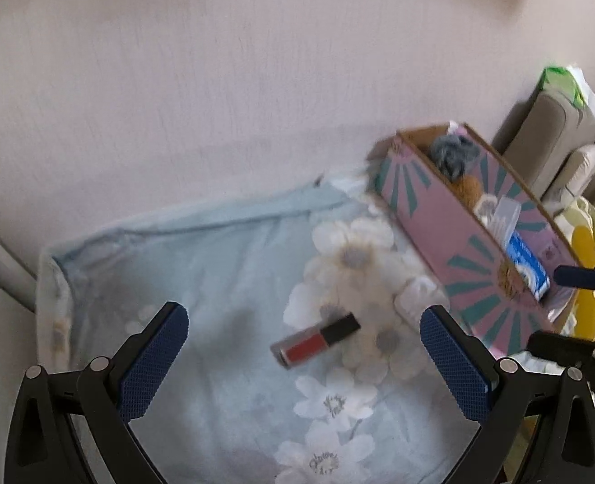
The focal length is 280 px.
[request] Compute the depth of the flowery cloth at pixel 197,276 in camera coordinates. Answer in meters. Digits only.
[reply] 0.312
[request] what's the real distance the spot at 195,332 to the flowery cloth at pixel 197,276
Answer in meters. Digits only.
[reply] 0.066
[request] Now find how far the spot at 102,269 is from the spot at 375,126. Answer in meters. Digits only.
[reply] 0.399
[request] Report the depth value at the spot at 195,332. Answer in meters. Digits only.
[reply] 0.284
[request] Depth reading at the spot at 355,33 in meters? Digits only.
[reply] 0.210
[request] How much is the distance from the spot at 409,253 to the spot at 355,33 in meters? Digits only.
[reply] 0.275
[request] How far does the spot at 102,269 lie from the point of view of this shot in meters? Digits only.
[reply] 0.296
